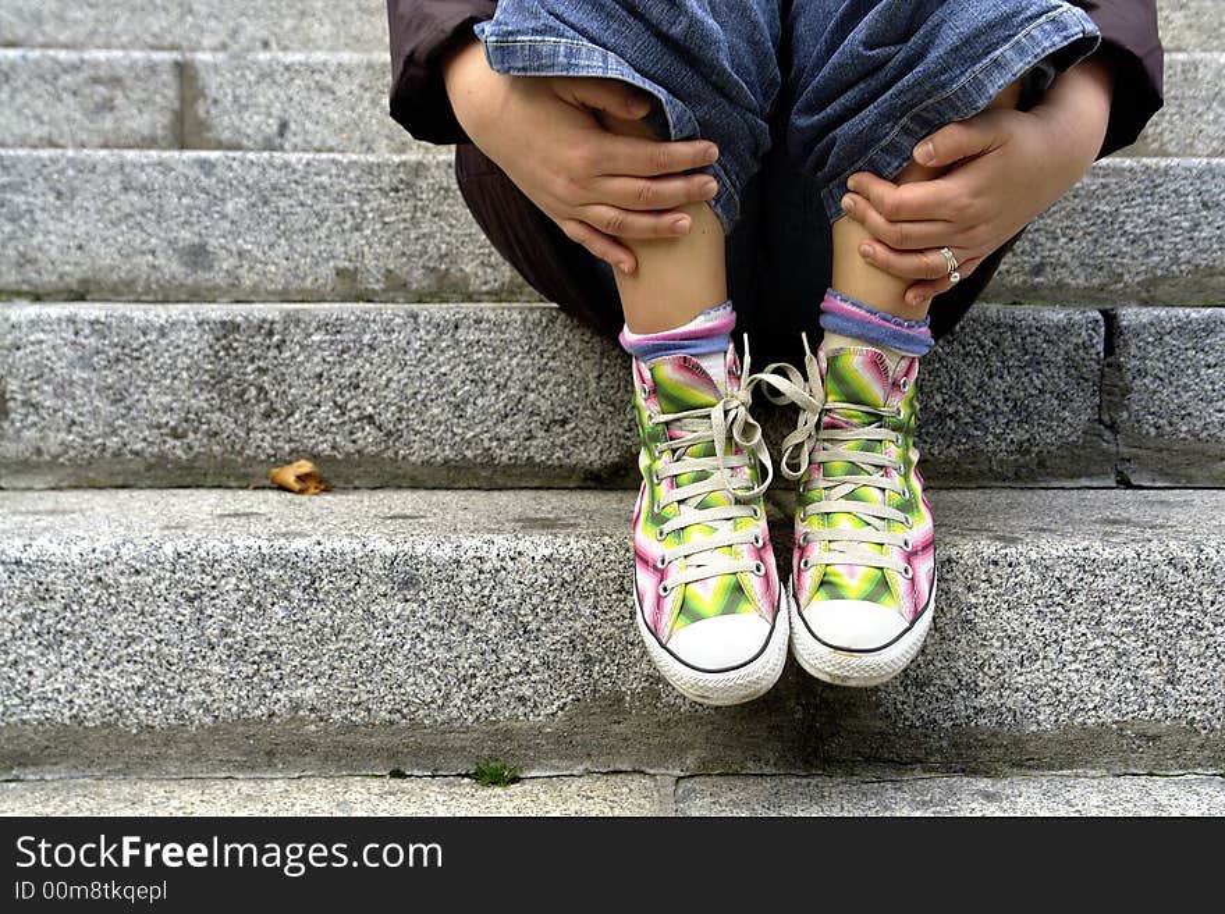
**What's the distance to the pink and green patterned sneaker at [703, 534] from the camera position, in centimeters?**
about 115.0 cm

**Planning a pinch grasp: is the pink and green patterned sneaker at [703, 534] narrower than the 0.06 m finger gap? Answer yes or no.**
no

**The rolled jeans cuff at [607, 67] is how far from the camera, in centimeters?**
about 105.4 cm

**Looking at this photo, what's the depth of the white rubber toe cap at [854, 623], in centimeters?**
about 111.3 cm

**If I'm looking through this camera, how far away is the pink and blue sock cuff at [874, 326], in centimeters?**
about 115.6 cm

